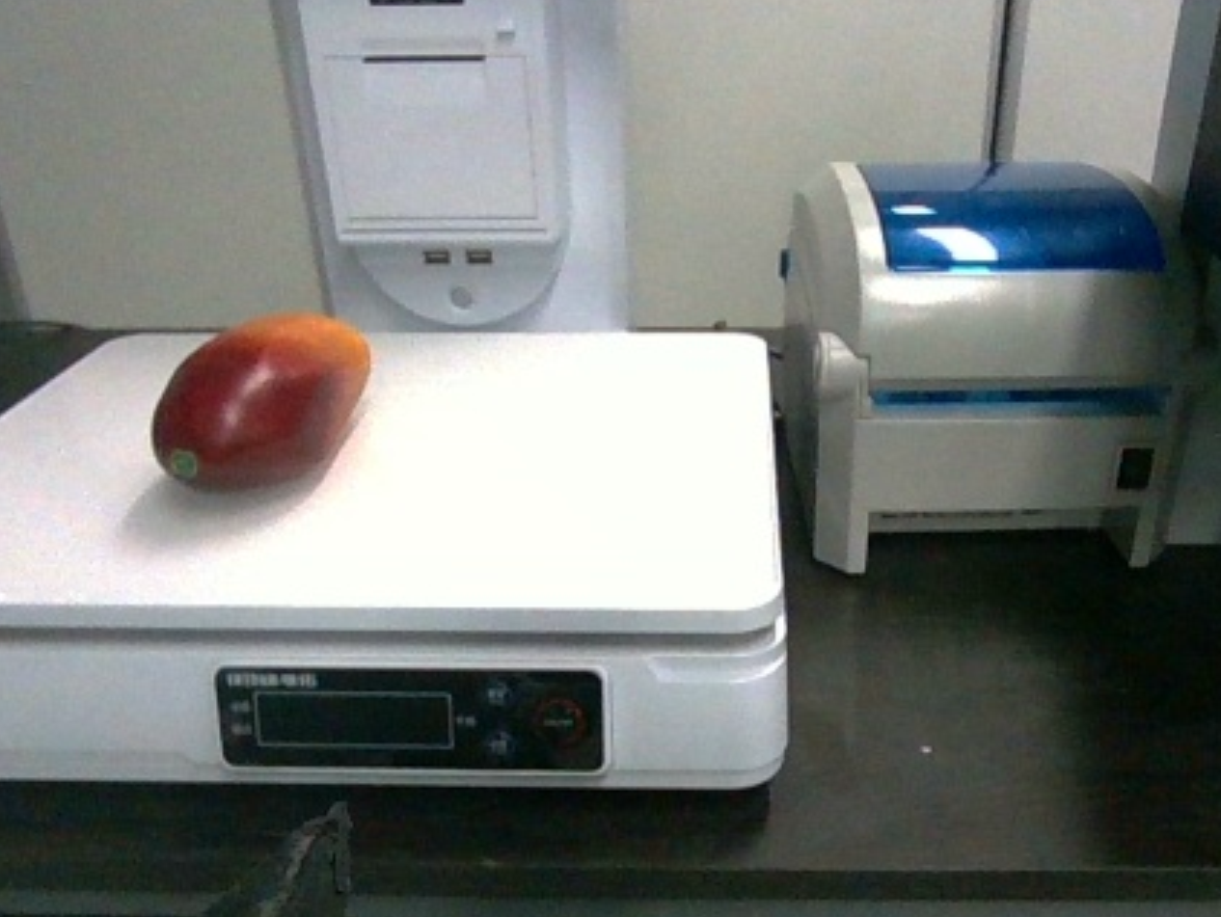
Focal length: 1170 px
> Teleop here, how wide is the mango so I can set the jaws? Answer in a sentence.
The width of the mango is 0.074 m.
